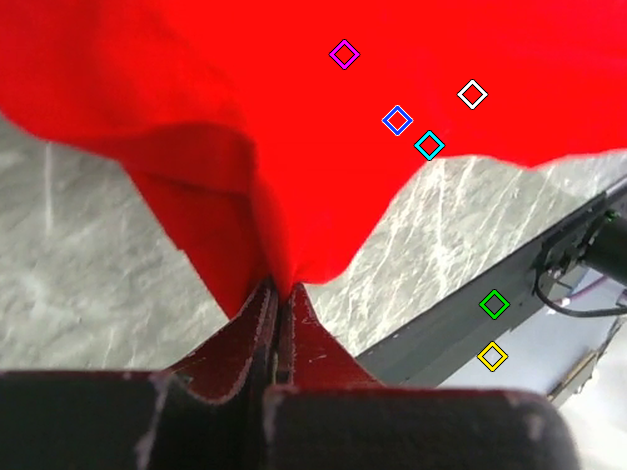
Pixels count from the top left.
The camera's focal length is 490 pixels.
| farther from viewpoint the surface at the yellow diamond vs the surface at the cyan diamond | The surface at the yellow diamond |
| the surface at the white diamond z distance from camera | 26.9 centimeters |
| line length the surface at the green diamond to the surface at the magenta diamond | 33.7 centimeters |
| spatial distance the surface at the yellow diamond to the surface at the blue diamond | 39.4 centimeters |
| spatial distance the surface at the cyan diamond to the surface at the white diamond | 4.3 centimeters |
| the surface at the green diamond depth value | 46.9 centimeters |
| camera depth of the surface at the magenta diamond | 20.9 centimeters |
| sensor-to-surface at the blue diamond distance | 23.7 centimeters |
